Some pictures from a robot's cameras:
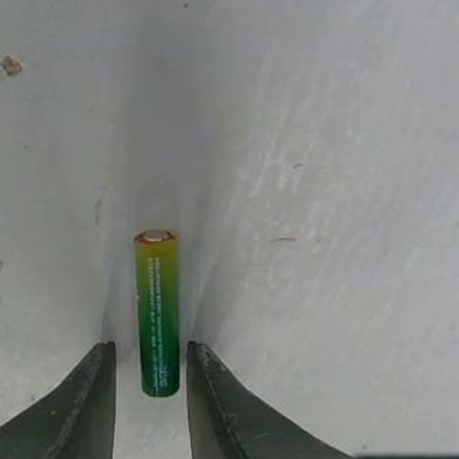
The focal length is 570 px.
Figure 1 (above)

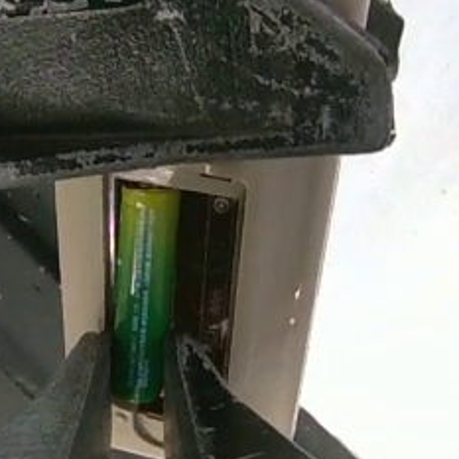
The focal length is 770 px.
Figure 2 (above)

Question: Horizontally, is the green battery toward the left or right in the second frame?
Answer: left

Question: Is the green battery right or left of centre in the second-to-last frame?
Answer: left

